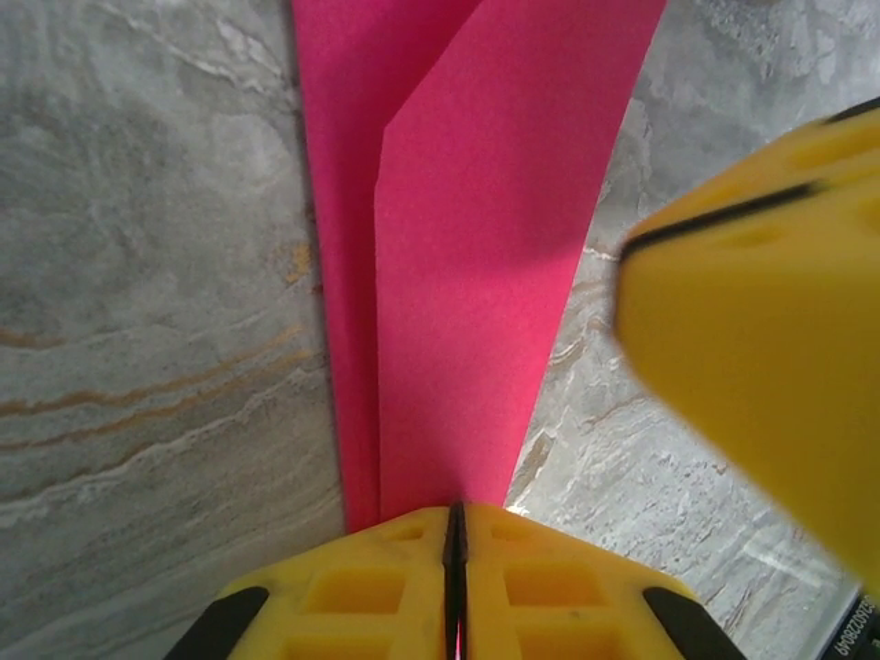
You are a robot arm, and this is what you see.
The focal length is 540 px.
What lateral and vertical jog brings the TCP onto the line toward the paper at (487, 103)? Reply in plain English.
The offset is 5mm to the right and 68mm up.
Need depth of the paper at (487, 103) from the camera. Reply in plain English.
It's 80mm away.
